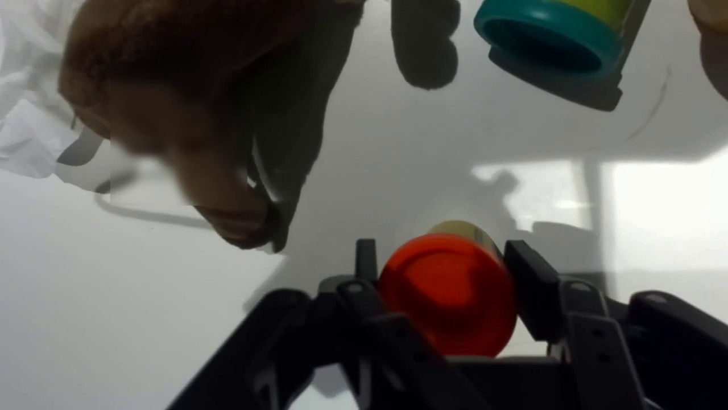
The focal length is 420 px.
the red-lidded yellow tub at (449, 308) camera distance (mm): 143
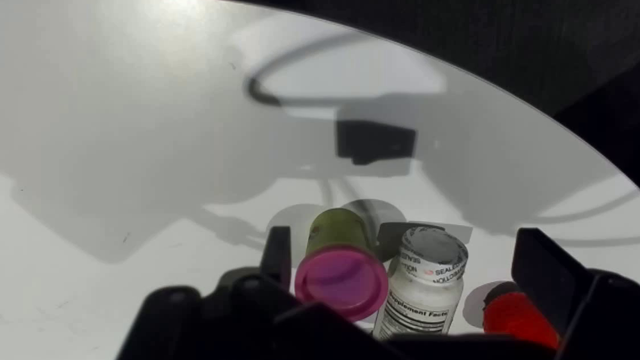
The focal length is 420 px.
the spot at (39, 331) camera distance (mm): 316
